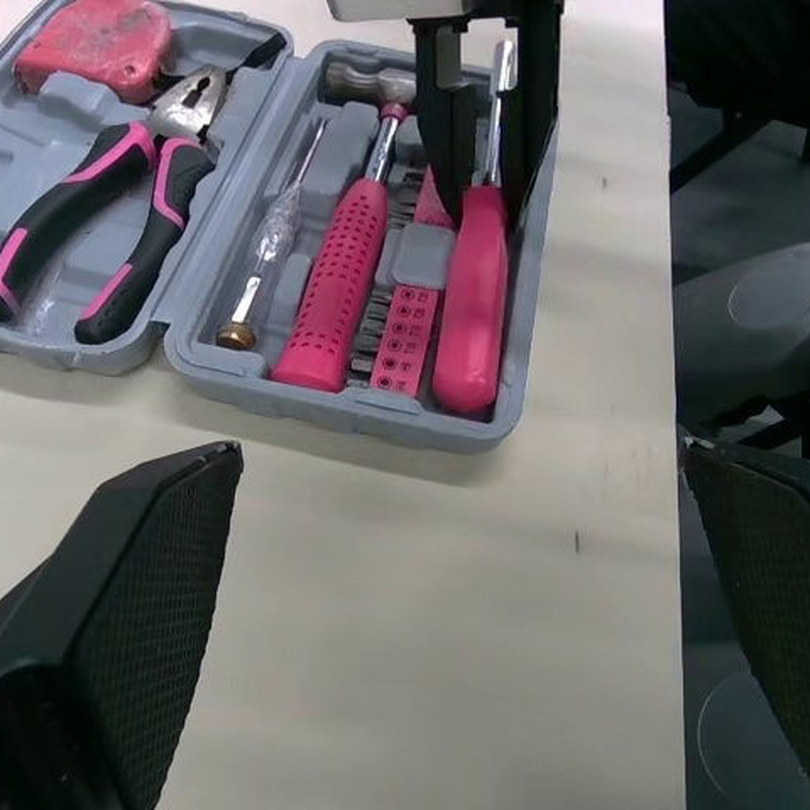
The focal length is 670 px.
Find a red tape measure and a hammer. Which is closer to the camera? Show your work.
Red tape measure: at (92, 41), depth: about 29.4 cm
Hammer: at (345, 269), depth: about 24.3 cm
Compare the depths: 24.3 < 29.4
Answer: hammer
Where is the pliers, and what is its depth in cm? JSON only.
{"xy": [110, 193], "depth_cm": 26.1}
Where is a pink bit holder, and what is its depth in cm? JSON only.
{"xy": [406, 328], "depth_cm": 23.3}
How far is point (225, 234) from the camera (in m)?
0.25
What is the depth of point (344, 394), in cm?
21.3
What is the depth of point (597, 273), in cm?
27.9
